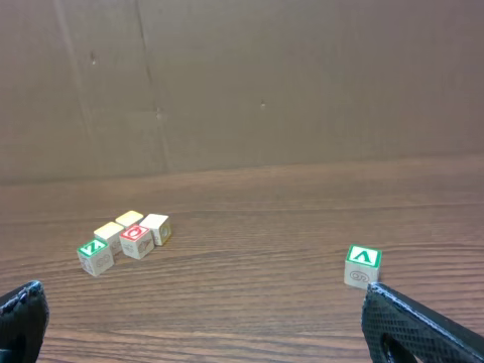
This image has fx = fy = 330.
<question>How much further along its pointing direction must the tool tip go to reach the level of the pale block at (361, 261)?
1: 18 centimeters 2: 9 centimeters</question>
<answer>1</answer>
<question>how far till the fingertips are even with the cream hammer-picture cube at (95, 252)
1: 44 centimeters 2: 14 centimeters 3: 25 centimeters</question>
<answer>3</answer>
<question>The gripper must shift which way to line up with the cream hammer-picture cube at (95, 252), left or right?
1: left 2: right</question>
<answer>1</answer>
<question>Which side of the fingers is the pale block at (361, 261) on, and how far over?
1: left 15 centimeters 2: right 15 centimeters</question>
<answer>2</answer>
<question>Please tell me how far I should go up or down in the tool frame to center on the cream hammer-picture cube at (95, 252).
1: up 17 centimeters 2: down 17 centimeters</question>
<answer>2</answer>
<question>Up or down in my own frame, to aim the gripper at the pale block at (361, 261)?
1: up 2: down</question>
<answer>2</answer>
